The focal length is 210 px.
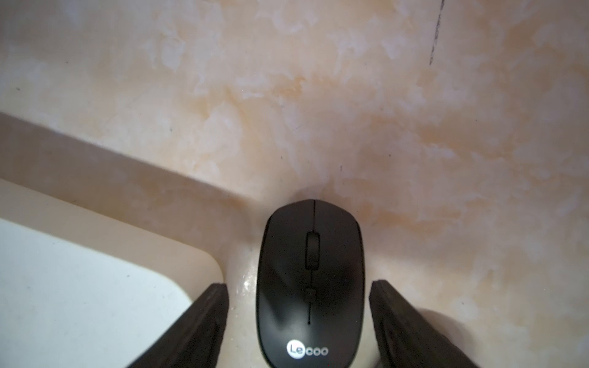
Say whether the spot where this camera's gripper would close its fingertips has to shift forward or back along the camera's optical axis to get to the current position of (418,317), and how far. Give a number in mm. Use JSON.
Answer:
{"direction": "back", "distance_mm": 25}

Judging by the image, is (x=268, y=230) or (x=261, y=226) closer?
(x=268, y=230)

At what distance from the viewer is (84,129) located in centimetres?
13.1

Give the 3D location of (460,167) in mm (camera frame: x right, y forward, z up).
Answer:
(99, 124, 8)

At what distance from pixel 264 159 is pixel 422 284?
0.125 metres

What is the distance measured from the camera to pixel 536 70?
117mm

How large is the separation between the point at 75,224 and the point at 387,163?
0.168 metres

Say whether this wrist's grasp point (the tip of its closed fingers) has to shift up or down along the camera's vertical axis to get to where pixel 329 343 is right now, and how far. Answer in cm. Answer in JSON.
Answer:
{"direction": "down", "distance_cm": 1.7}

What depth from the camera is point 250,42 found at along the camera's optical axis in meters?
0.122

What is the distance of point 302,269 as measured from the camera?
0.099 m

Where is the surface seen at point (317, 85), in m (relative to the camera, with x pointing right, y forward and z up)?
(0.013, 0.123, 0.053)

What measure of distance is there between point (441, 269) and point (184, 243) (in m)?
0.166

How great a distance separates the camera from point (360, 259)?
0.104m

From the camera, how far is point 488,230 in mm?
127

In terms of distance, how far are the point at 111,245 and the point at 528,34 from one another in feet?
0.793

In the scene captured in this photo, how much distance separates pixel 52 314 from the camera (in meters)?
0.141

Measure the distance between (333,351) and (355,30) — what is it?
0.513ft

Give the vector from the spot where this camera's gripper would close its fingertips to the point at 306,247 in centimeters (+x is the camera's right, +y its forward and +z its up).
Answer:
(0.5, 0.7, 2.0)

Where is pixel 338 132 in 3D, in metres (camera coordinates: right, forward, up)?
(0.026, 0.125, 0.028)

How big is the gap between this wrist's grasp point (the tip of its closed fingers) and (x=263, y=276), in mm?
19

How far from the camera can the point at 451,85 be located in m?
0.120

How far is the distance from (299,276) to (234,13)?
0.465 feet

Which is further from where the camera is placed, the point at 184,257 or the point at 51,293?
the point at 51,293

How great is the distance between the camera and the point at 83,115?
0.131m

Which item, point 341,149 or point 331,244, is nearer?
point 331,244
